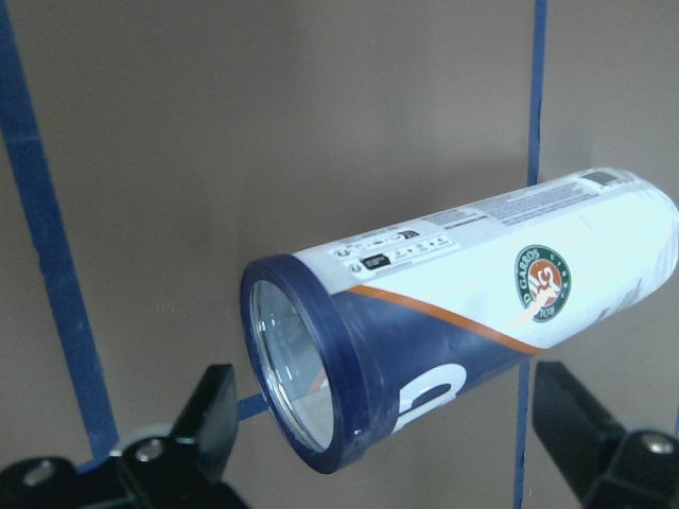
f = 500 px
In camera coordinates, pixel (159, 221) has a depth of 182 millimeters.
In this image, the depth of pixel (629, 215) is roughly 225 millimeters.
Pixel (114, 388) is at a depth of 186 millimeters.
